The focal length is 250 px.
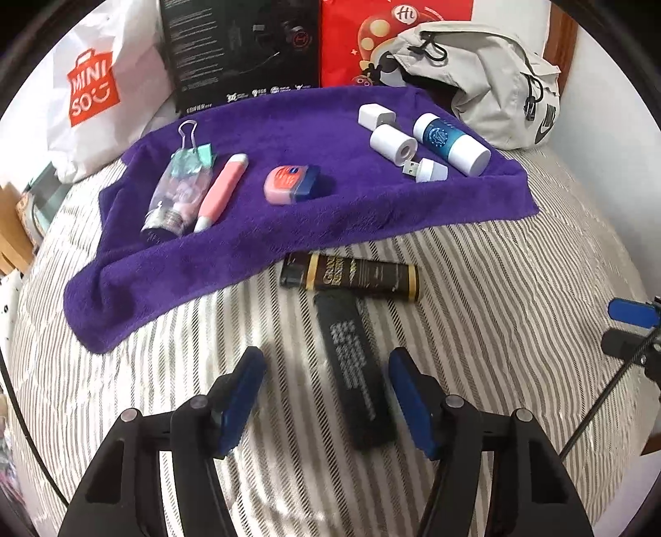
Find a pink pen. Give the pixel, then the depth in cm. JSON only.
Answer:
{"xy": [221, 192], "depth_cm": 16.4}

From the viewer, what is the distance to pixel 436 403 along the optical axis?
74mm

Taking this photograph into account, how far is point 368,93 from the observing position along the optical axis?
24.2cm

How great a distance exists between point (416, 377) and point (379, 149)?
18.5 centimetres

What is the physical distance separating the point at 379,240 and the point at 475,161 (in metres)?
0.123

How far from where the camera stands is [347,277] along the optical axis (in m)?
0.135

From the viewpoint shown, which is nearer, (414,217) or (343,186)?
(414,217)

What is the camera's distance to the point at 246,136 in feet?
0.738

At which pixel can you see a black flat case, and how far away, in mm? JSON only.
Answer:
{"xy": [351, 372], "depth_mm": 115}

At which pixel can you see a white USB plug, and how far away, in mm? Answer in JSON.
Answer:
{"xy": [426, 168], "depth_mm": 167}

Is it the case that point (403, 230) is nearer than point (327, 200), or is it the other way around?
point (327, 200)

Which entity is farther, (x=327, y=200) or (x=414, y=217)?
(x=414, y=217)

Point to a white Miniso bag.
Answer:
(95, 91)

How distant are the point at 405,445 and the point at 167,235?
0.577 ft

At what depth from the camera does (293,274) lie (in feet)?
0.451

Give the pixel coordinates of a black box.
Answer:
(240, 50)

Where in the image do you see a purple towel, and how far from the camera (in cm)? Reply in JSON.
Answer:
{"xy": [314, 207], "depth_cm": 12.5}

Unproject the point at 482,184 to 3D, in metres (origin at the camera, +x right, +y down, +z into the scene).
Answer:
(0.111, -0.072, 0.145)

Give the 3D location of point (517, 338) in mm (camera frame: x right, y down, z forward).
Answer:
(122, 33, 125)

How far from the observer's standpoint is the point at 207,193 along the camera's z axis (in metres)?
0.170

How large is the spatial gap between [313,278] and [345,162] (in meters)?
0.122

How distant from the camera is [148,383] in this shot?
0.367 ft

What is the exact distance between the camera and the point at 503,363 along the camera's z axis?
0.118 m
